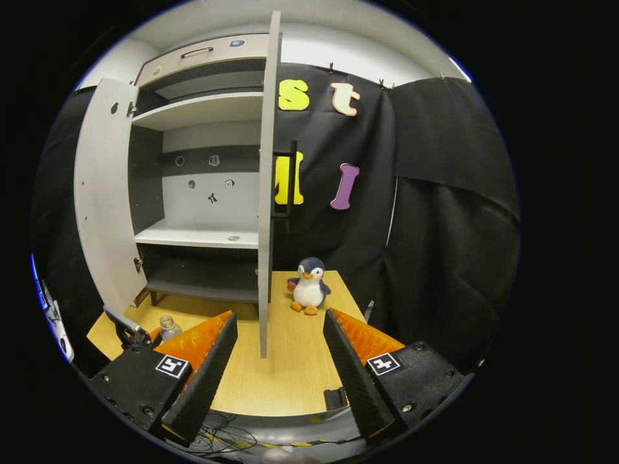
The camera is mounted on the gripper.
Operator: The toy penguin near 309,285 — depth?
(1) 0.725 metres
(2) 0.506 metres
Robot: 1
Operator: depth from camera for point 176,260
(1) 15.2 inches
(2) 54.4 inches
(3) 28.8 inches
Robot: 3
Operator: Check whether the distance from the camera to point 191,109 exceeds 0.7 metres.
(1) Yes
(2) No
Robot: 2
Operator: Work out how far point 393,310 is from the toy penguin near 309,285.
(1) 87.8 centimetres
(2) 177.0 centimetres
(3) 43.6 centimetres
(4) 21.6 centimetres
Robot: 1
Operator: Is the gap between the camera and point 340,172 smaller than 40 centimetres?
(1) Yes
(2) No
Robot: 2
